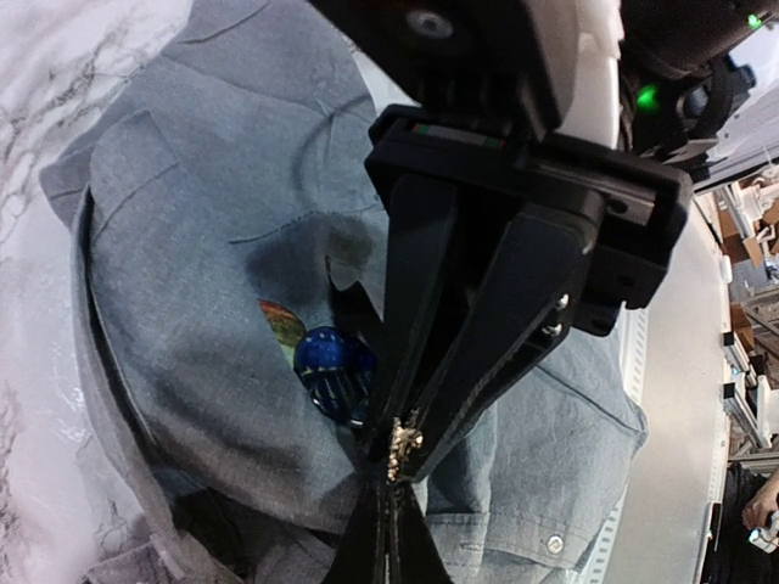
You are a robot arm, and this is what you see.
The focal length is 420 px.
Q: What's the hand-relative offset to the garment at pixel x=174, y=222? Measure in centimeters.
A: 5.8 cm to the left, 5.9 cm up, 3.9 cm forward
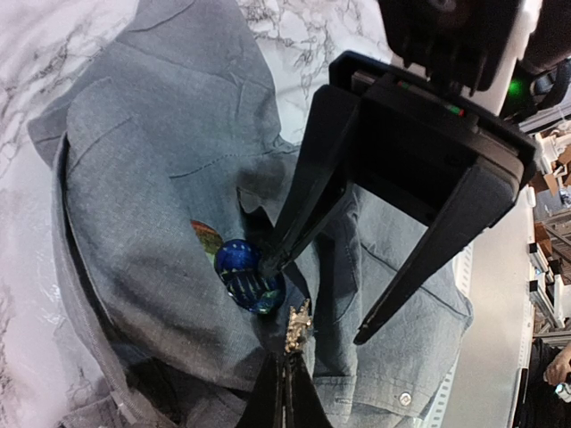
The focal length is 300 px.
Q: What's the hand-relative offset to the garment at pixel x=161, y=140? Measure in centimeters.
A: 8.3 cm to the left, 4.8 cm up, 13.2 cm forward
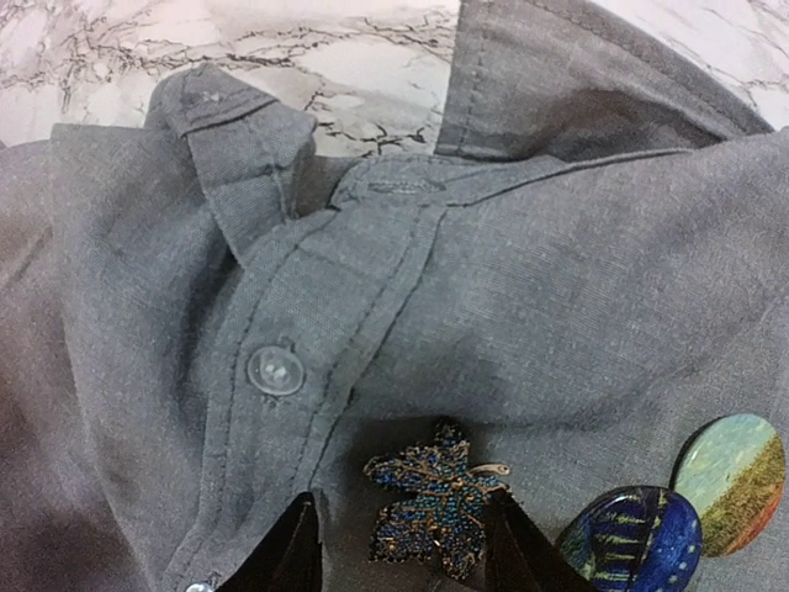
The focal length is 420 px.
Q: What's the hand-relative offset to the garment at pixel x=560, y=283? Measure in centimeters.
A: 3.7 cm to the right, 5.0 cm up, 2.3 cm forward
